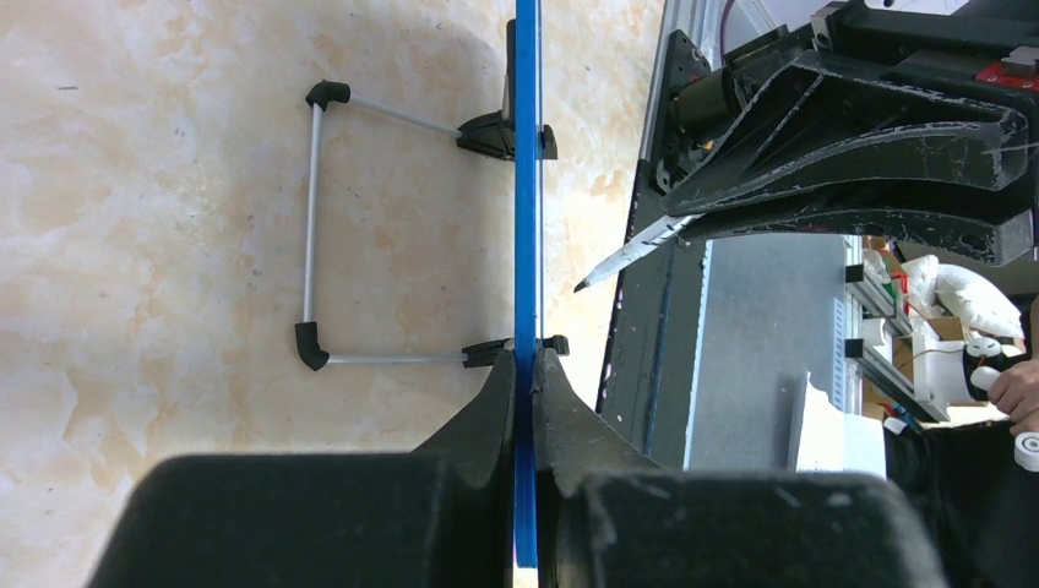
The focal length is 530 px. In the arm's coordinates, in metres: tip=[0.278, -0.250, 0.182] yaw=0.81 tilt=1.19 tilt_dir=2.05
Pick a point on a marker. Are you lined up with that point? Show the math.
Marker: at (654, 235)
Going straight down, the gripper lands at: (325, 381)
Error right in the picture ≈ 0.098 m
Error up in the picture ≈ 0.065 m
Picture right, in the arm's axes = (cos(yaw), sin(yaw)) = (cos(0.81), sin(0.81)) = (0.689, 0.724)
Picture up, in the arm's axes = (-sin(yaw), cos(yaw)) = (-0.724, 0.689)
Move = error right * picture right + error up * picture up = 0.098 * (0.689, 0.724) + 0.065 * (-0.724, 0.689) = (0.020, 0.116) m
Target = tip + move = (0.278, -0.250) + (0.020, 0.116) = (0.298, -0.134) m
Length of the move = sqrt(0.020^2 + 0.116^2) = 0.118 m
Lined up (within 0.02 m)? 0.118 >= 0.02, so no
